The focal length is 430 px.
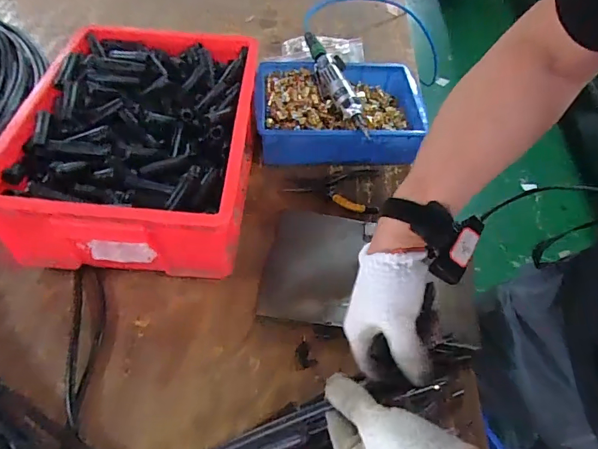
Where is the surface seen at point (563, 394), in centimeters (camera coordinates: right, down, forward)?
(30.3, 19.4, 49.0)

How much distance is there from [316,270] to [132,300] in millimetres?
252

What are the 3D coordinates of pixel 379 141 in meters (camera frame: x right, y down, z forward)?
(0.137, -0.141, 0.720)

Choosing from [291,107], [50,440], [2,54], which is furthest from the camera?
[2,54]

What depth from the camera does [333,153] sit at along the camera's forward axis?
2.443ft

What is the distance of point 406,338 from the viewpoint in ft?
1.283

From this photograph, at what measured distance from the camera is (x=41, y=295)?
597 mm

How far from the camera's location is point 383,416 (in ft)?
1.192

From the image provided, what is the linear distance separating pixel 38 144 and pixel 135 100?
0.533 feet

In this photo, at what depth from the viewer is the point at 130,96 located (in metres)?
0.680

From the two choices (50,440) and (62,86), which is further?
(62,86)

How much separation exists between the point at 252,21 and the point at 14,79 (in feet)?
1.723

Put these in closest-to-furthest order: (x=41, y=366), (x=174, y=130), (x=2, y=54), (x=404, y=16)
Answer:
(x=41, y=366) < (x=174, y=130) < (x=2, y=54) < (x=404, y=16)

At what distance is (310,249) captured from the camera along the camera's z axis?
632 mm

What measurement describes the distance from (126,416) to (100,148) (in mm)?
335

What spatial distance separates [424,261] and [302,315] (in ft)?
0.712

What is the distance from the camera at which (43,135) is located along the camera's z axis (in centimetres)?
57.3

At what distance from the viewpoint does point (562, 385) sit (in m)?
0.490

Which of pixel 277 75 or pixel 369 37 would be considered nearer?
pixel 277 75

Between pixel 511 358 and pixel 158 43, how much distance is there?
0.756 meters

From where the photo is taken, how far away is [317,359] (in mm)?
561

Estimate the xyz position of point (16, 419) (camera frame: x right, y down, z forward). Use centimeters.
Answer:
(-31.1, 21.3, 51.1)

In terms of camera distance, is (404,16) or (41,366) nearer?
(41,366)
